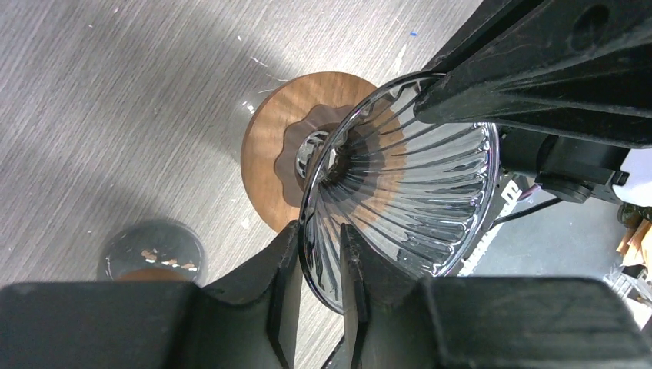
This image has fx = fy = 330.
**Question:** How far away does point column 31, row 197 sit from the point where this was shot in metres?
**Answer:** 0.258

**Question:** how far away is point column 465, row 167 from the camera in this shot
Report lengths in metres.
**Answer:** 0.165

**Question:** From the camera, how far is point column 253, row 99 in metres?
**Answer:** 0.303

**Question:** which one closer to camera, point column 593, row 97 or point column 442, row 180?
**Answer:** point column 593, row 97

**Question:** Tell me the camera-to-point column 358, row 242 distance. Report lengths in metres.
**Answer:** 0.111

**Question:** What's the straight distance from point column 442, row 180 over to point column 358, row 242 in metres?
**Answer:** 0.076

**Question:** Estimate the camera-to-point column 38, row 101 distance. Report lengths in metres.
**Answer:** 0.244

